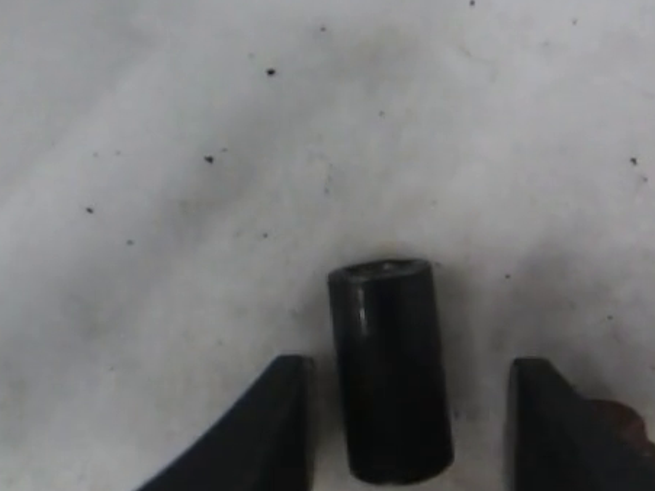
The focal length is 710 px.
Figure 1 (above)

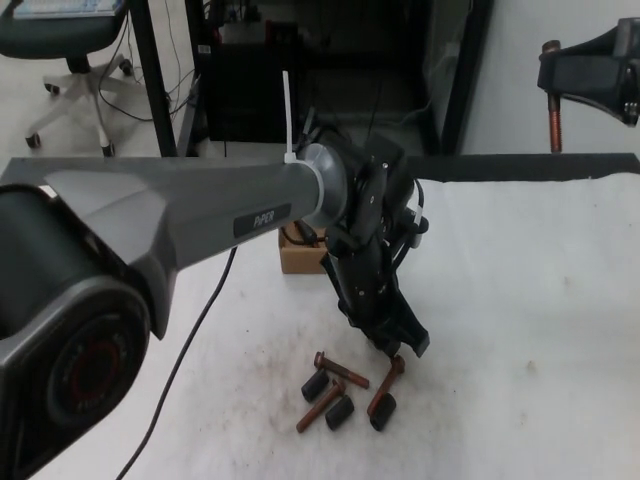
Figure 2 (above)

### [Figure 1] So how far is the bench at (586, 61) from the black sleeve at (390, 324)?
About 0.063 meters

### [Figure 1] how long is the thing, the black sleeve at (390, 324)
About 0.038 meters

